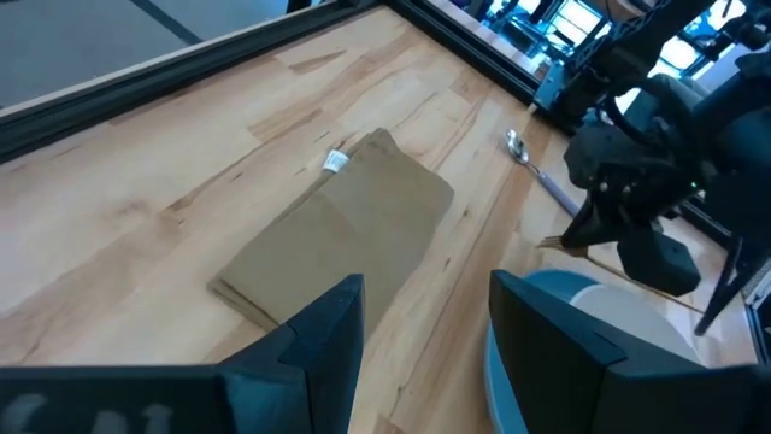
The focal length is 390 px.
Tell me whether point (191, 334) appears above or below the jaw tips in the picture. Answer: Below
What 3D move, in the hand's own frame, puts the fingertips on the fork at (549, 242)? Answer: 17.7 cm to the right, 12.4 cm down and 32.6 cm forward
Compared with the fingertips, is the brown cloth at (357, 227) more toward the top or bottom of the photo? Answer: Top
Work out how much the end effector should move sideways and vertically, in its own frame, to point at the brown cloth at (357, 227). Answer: 3.9 cm to the left and 6.7 cm down
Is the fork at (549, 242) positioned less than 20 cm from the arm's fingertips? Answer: No
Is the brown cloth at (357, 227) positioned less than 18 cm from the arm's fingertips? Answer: No
